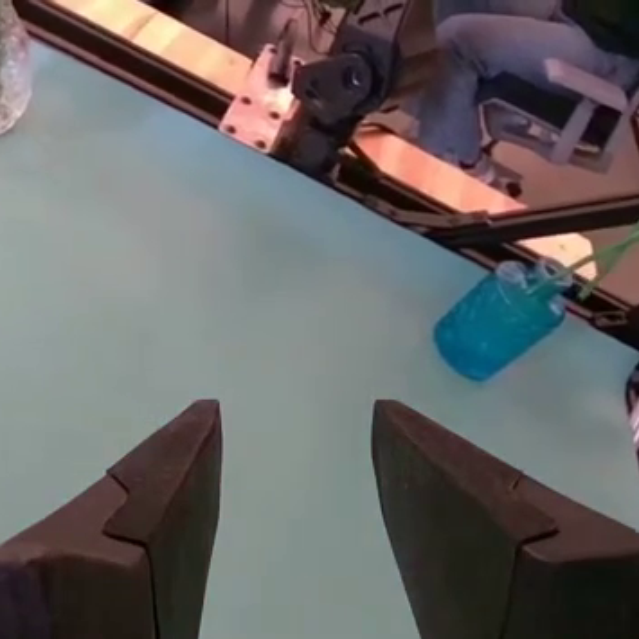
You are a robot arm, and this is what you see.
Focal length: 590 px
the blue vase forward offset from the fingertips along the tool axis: 319 mm
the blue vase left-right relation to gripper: Right
